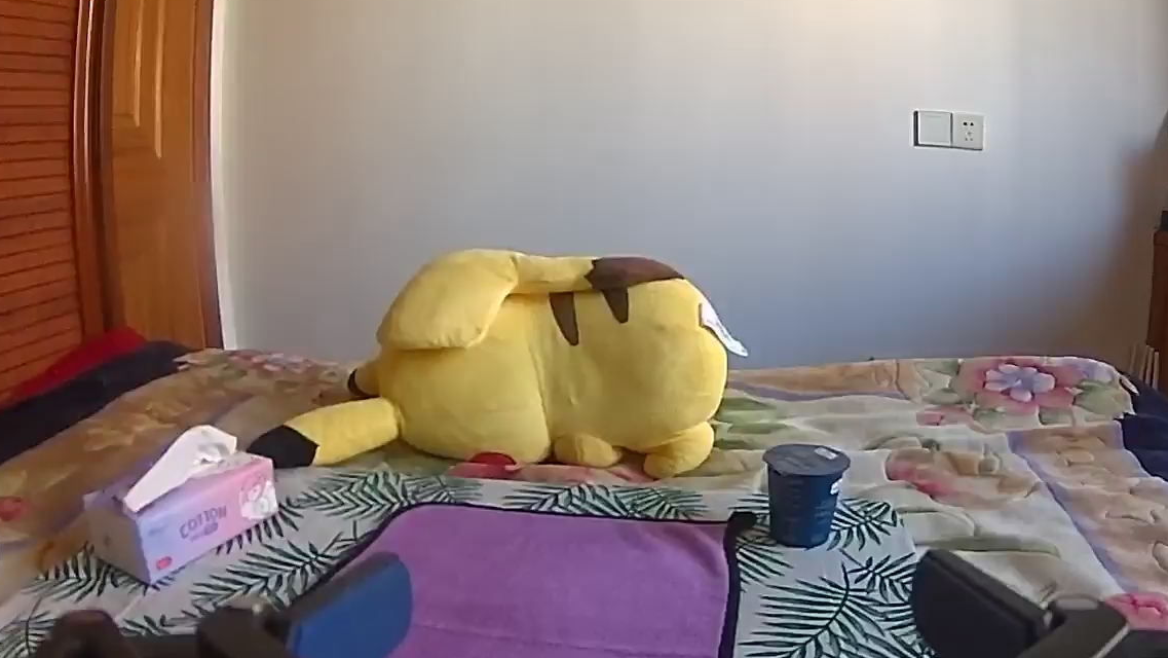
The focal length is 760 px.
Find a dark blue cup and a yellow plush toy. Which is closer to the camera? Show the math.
Dark blue cup: pixel (806, 473), depth ≈ 56.4 cm
Yellow plush toy: pixel (521, 357), depth ≈ 78.1 cm
Compare the depths: 56.4 < 78.1
Answer: dark blue cup
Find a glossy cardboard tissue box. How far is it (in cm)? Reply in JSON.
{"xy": [230, 496], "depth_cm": 54.0}
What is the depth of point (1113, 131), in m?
1.573
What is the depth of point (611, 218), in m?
1.774
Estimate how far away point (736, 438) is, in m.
0.869
